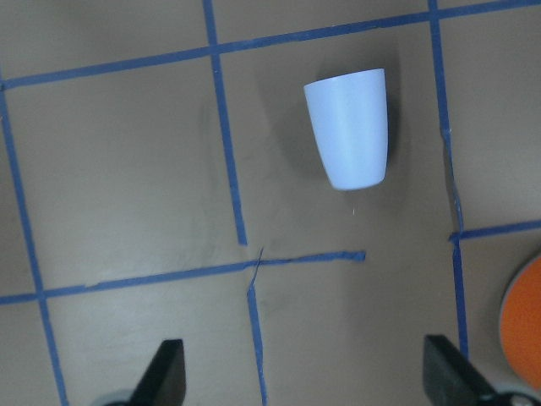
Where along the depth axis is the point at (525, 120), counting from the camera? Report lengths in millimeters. 429 millimeters
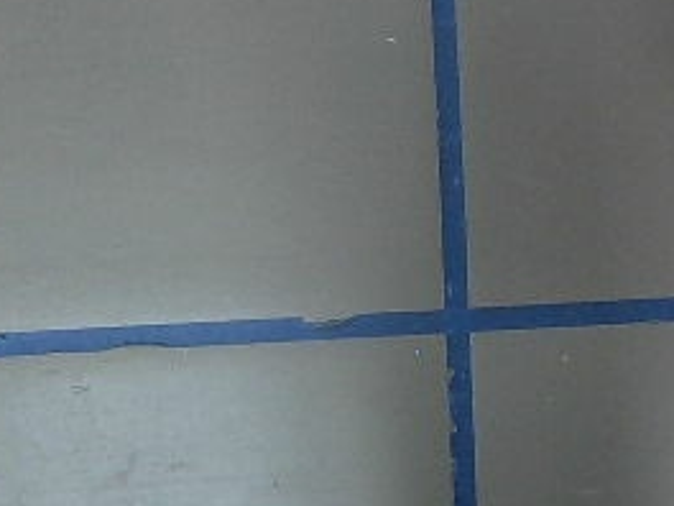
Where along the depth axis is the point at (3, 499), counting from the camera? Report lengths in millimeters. 493 millimeters
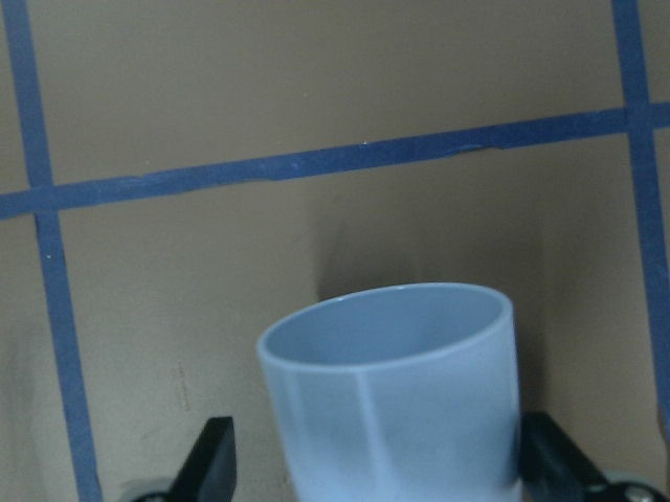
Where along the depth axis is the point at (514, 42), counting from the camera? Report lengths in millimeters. 191 millimeters
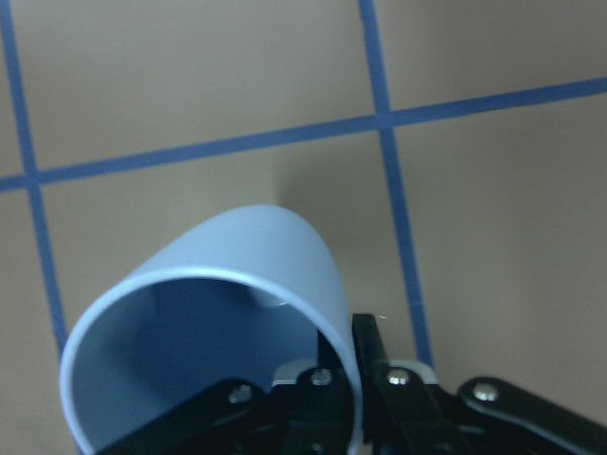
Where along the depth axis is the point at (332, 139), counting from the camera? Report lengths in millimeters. 301 millimeters
